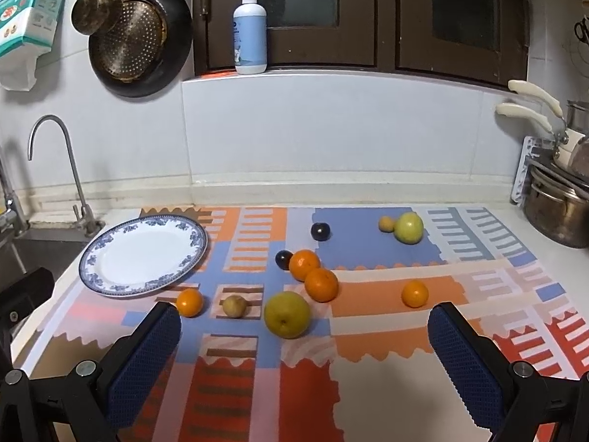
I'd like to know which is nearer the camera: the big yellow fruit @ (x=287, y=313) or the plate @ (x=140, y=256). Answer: the big yellow fruit
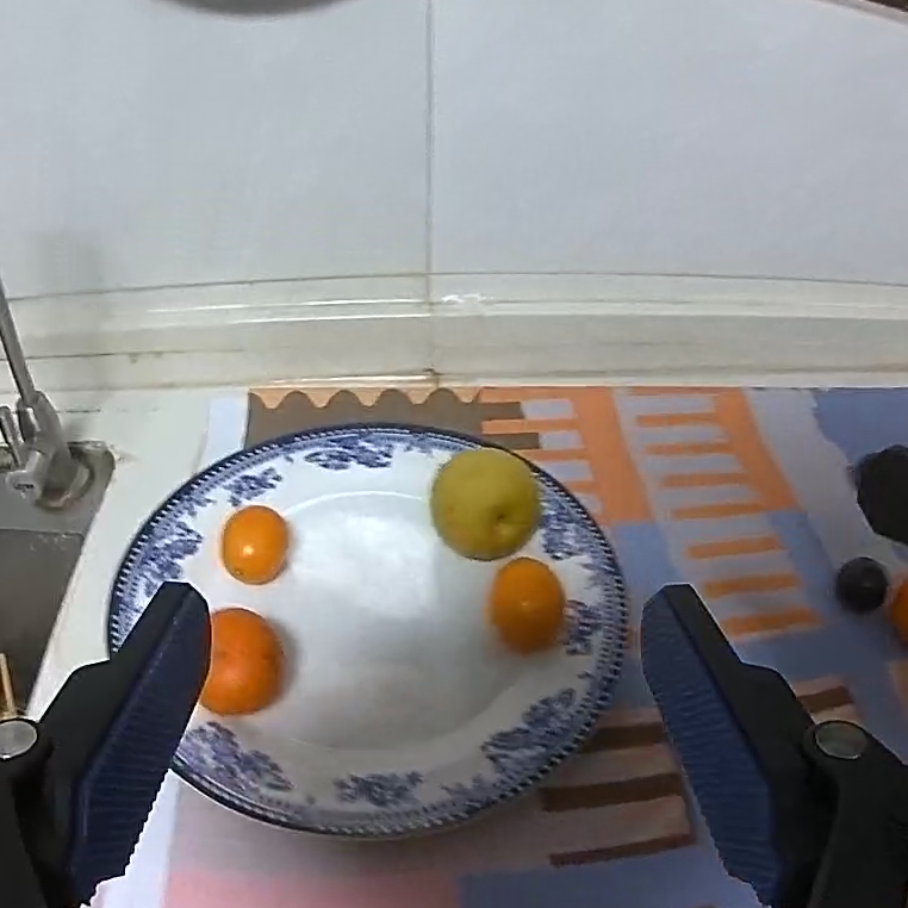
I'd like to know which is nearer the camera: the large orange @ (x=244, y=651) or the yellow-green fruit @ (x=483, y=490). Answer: the large orange
